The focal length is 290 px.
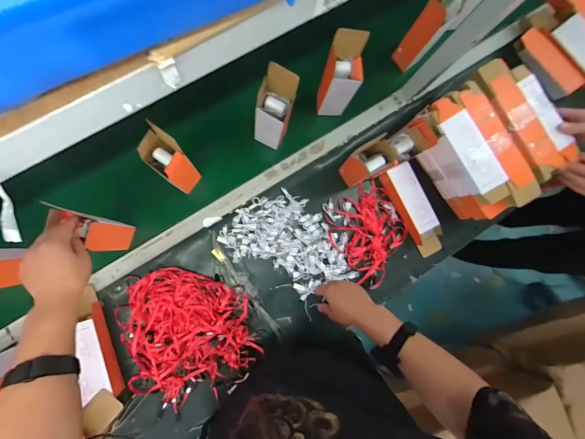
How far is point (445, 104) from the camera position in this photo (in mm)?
618

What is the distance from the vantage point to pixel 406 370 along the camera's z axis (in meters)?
0.48

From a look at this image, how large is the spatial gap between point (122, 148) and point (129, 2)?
25.30 inches

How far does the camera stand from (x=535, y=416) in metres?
0.95

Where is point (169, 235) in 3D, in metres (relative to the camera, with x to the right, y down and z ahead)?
(-0.300, 0.039, 0.711)

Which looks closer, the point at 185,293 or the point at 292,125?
the point at 185,293

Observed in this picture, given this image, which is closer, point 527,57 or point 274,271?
point 274,271

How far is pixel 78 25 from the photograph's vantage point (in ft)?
0.45

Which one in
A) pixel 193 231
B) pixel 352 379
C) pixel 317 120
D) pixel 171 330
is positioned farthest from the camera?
pixel 317 120

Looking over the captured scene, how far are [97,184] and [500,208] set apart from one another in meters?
0.93

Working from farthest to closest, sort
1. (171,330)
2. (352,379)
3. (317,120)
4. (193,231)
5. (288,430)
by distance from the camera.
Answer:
(317,120), (193,231), (171,330), (352,379), (288,430)

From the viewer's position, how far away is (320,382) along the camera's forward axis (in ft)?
1.43

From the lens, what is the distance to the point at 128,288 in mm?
683

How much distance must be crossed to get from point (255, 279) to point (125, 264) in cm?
31.1

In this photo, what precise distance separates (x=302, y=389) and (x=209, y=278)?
1.216ft

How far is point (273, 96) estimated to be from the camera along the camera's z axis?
23.50 inches

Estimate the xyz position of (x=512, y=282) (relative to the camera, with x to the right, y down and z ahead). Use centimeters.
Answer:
(99.1, 28.3, 131.2)

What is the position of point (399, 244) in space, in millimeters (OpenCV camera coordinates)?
(280, 65, 766)

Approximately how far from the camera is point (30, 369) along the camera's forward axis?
0.35 metres

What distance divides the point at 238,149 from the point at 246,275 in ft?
1.18

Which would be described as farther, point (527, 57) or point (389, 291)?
point (527, 57)

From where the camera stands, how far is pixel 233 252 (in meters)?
0.72

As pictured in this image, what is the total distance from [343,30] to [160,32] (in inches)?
18.99
